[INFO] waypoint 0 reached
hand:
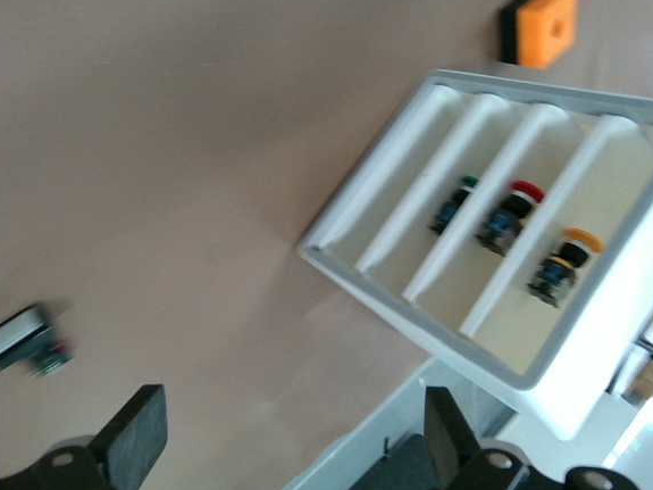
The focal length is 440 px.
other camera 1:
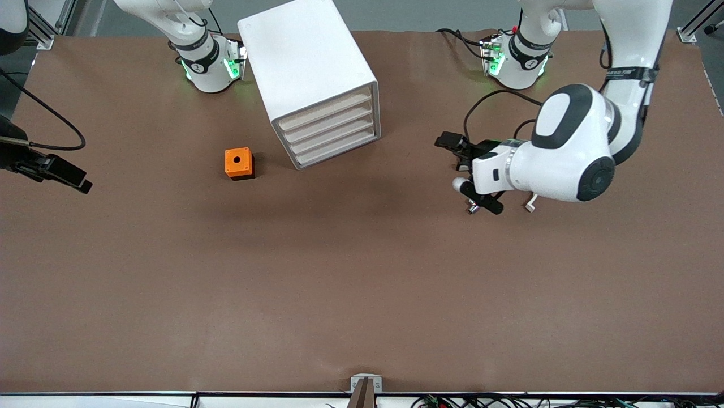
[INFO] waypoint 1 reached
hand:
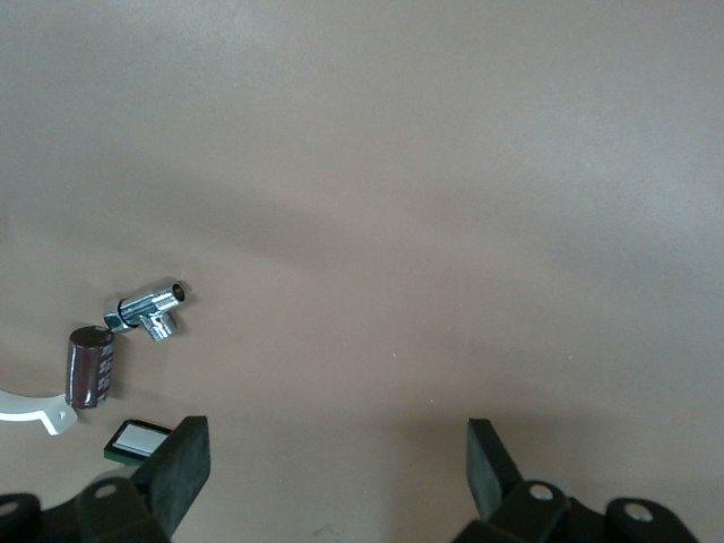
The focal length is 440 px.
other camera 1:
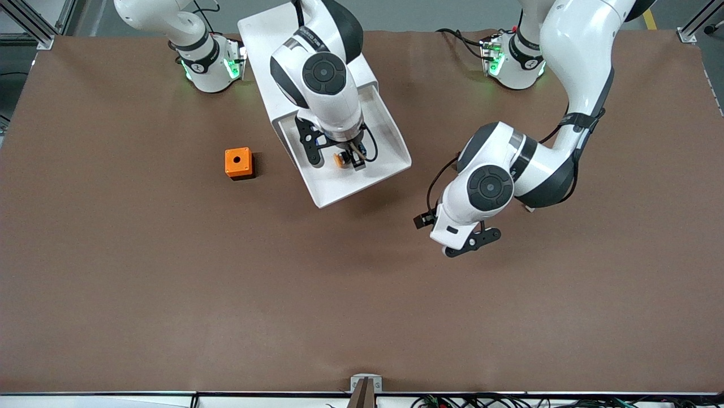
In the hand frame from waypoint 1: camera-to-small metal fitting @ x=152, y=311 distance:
32.3 cm.
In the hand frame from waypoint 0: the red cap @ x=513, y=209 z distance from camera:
47.1 cm.
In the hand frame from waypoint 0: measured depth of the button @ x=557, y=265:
44.0 cm.
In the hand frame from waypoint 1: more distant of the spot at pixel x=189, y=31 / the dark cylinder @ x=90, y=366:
The dark cylinder @ x=90, y=366.
